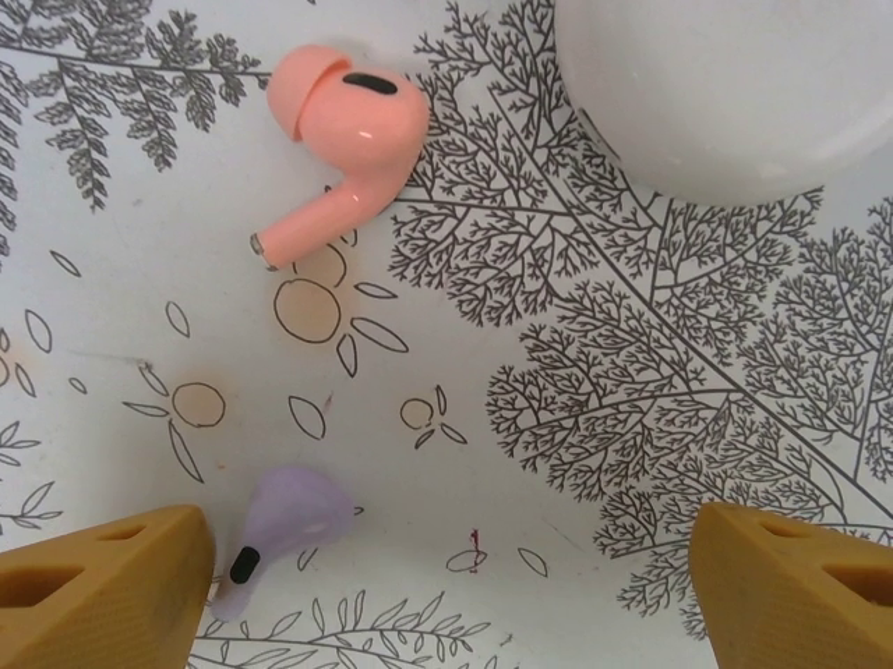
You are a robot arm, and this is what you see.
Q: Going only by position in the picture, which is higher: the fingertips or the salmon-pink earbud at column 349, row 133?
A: In the picture, the salmon-pink earbud at column 349, row 133 appears higher than the fingertips.
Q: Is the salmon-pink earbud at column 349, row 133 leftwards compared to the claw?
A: Yes.
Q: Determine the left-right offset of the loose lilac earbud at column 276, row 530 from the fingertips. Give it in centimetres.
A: It's 3.0 cm to the left.
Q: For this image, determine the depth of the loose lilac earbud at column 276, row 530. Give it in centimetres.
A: That's 9.5 cm.
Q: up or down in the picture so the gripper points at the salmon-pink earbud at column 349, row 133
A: The gripper should go up.
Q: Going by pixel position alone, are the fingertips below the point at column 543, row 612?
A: No.
